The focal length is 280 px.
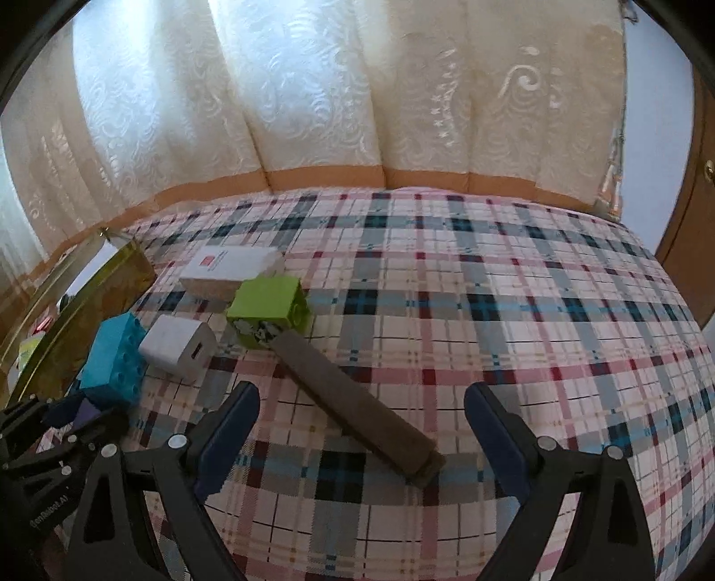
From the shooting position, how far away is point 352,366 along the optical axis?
0.489 ft

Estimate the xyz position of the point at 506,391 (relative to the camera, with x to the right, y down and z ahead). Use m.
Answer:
(0.080, 0.046, 0.131)

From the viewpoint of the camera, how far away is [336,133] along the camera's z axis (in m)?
0.257

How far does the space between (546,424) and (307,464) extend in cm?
12.6

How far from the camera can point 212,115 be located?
0.749 ft

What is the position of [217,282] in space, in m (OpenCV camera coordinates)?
(-0.102, -0.018, 0.177)

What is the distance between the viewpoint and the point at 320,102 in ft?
0.740

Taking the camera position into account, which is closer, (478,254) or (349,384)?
(349,384)

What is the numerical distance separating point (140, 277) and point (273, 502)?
236mm

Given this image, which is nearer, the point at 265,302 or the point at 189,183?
the point at 265,302

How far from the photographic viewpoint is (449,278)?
19.5 centimetres

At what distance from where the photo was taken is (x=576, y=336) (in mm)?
150

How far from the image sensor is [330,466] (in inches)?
4.44

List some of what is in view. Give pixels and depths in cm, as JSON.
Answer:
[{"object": "long brown bar", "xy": [358, 402], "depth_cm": 11.1}, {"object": "green block", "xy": [268, 309], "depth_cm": 14.3}]

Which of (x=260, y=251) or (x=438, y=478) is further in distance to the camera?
(x=260, y=251)

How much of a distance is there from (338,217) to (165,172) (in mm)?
307

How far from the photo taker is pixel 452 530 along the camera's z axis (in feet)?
0.283

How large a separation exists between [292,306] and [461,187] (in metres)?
0.256
